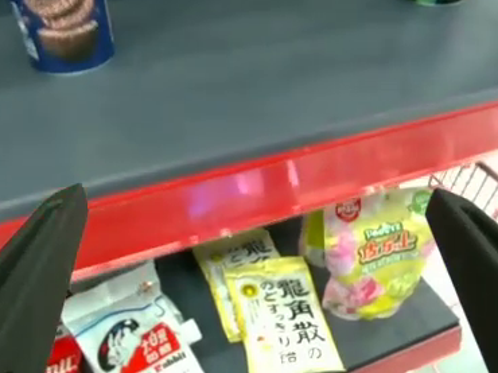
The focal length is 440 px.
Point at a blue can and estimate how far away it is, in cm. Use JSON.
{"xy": [61, 20], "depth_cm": 30.9}
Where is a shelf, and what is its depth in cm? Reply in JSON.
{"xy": [241, 107], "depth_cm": 29.5}
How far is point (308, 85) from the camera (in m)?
0.316
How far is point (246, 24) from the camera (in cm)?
40.3
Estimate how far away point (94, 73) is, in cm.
33.7
